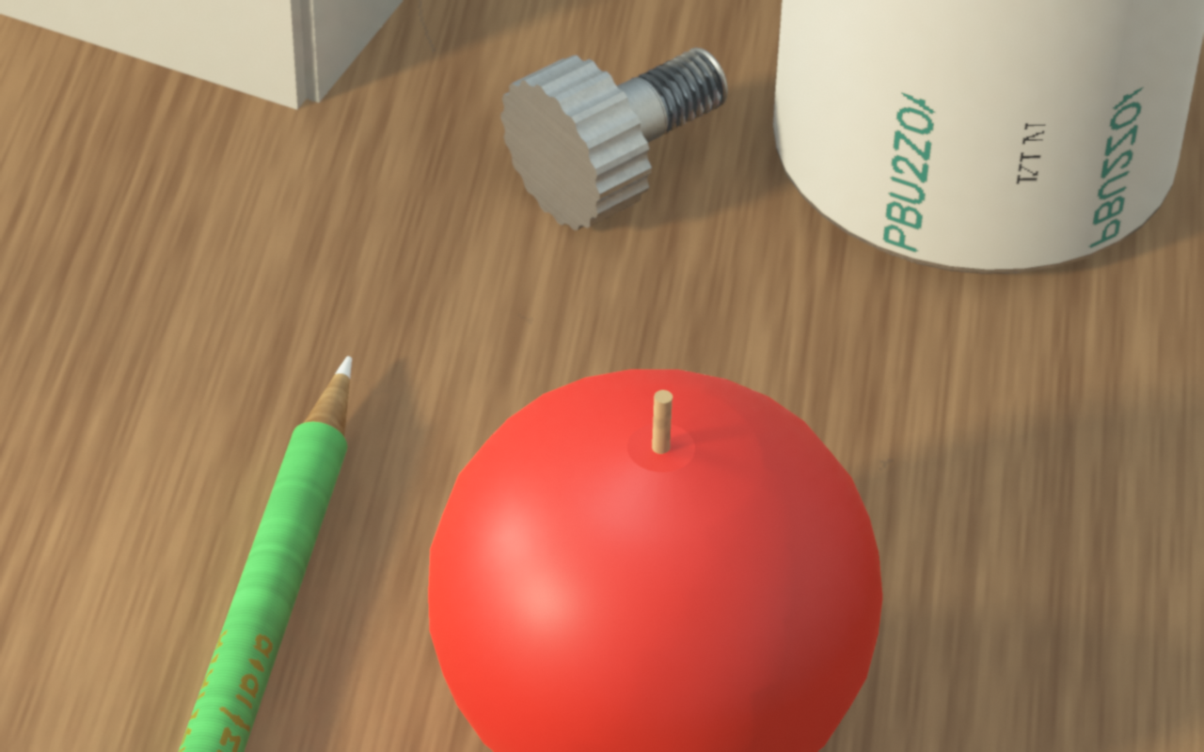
- distance from camera to the surface at (x=570, y=680)?
- 0.433 meters
- Calculate the distance from the surface at (x=620, y=399) to the bolt at (x=600, y=130).
- 0.106 meters
- What is the distance between the camera and the bolt at (x=600, y=130)?
- 0.544 meters
